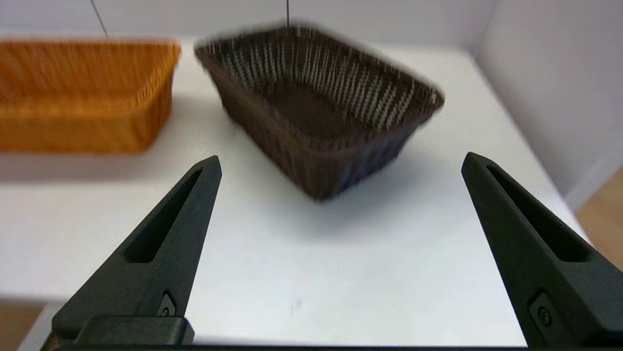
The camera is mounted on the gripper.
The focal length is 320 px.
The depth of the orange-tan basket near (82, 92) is 47 cm.
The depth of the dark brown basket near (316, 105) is 45 cm.
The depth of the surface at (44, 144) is 36 cm.
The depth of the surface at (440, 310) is 25 cm.
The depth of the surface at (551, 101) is 41 cm.
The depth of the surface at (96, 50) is 44 cm.
